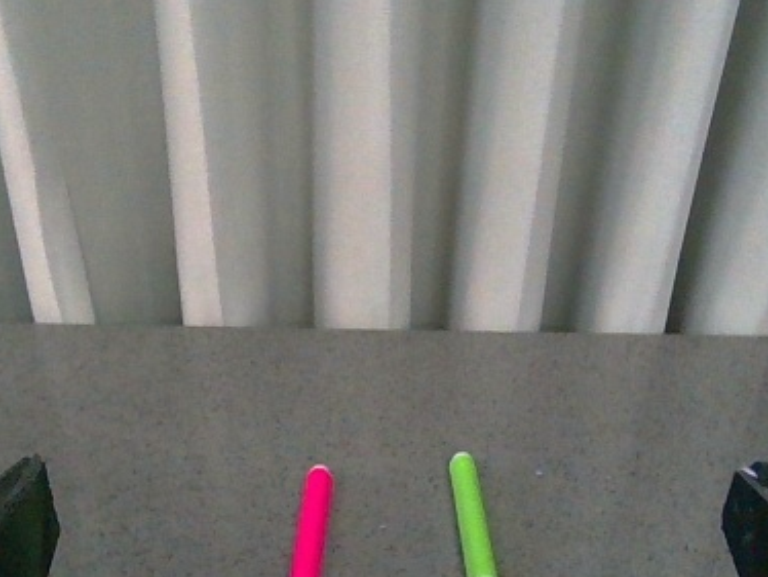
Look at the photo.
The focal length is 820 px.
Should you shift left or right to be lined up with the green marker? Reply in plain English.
The lateral correction needed for the green marker is to the right.
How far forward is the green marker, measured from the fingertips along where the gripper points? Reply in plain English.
To be level with the green marker, the gripper must still advance 22.3 cm.
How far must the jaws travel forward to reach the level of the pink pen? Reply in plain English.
The gripper's remaining advance to be level with the pink pen is 26.1 cm.
